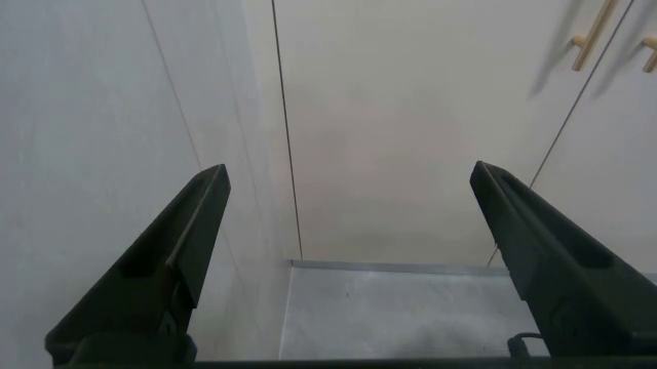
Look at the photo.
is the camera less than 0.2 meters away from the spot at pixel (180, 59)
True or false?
False
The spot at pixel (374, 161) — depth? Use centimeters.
51.0 centimeters, roughly.
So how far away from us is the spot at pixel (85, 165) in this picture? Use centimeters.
The depth is 16.3 centimeters.
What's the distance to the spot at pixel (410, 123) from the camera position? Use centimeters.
That's 46.1 centimeters.
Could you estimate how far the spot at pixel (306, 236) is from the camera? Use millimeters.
672 millimeters.
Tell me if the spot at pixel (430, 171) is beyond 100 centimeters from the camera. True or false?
False
